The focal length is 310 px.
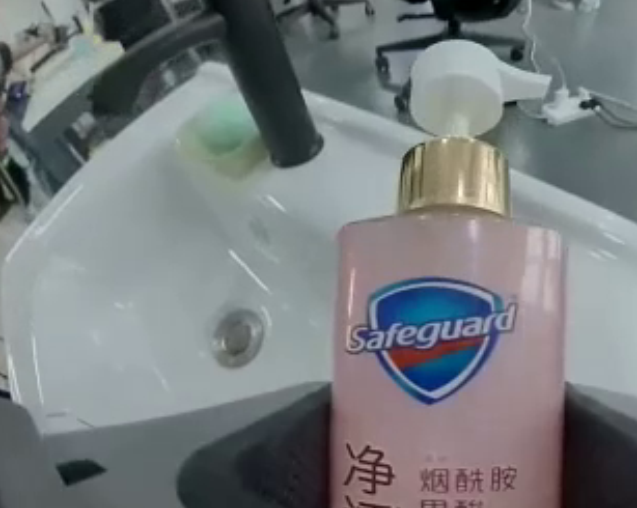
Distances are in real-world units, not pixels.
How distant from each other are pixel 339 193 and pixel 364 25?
6.621 feet

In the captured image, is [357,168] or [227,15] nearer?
[227,15]

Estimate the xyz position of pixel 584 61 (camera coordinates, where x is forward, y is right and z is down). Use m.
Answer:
(0.963, 1.185, -0.959)

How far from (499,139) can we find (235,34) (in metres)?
0.965

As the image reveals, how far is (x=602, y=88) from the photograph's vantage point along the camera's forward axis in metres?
0.837

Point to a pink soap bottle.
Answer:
[442, 486]

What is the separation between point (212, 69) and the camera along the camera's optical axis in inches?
18.89

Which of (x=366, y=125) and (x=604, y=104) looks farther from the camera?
(x=604, y=104)

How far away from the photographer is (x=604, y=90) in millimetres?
827

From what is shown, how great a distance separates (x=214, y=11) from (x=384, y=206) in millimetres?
170

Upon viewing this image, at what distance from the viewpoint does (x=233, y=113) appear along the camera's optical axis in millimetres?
334

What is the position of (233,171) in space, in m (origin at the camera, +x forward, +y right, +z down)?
(0.306, -0.082, -0.076)

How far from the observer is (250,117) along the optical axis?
0.319 m

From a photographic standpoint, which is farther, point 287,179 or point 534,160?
point 534,160

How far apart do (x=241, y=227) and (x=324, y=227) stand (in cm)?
10.8

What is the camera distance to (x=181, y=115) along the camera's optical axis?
43.2 cm

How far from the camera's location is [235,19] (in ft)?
0.578

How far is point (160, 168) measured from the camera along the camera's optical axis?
373 millimetres
